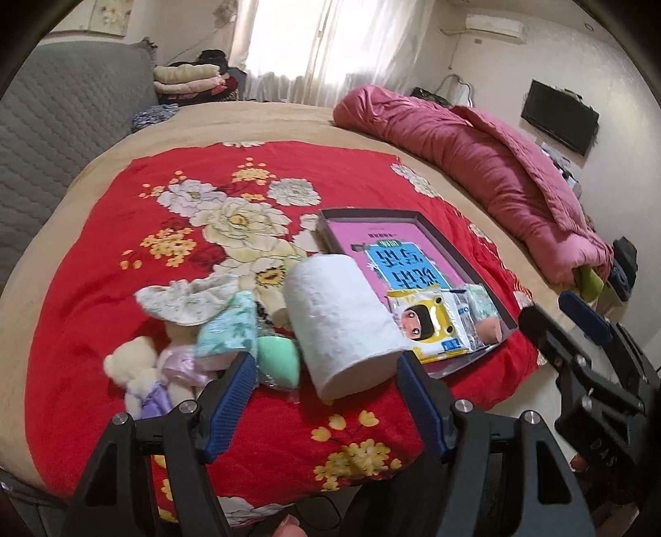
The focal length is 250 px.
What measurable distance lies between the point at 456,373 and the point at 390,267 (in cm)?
18.2

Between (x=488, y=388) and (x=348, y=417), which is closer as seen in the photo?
(x=348, y=417)

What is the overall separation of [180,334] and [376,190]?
53.3 cm

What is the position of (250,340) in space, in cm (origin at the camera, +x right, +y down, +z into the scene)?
(-6.3, 4.3, 19.9)

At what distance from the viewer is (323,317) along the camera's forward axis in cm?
21.2

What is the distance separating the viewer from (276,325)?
10.87 inches

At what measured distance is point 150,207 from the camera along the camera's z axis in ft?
1.231

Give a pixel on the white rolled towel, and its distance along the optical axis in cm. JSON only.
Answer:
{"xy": [343, 318], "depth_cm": 20.8}

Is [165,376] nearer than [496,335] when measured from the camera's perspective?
Yes

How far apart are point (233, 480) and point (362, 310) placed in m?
0.197

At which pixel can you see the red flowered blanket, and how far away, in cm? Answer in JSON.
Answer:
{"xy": [124, 231], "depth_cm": 31.4}

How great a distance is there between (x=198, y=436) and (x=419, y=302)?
29.1 cm

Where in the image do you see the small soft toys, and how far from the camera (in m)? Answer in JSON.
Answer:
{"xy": [141, 372], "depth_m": 0.175}

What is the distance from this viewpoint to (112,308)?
9.09 inches

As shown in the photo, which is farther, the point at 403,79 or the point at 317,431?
the point at 403,79

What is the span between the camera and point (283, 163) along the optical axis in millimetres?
571

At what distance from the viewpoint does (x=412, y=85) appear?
2.375 m

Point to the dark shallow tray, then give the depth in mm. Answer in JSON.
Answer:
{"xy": [455, 252], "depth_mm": 416}

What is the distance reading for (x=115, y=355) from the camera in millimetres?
169

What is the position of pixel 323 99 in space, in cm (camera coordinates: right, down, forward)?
(-4.7, -209.9, 223.9)

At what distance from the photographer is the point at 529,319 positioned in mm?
106
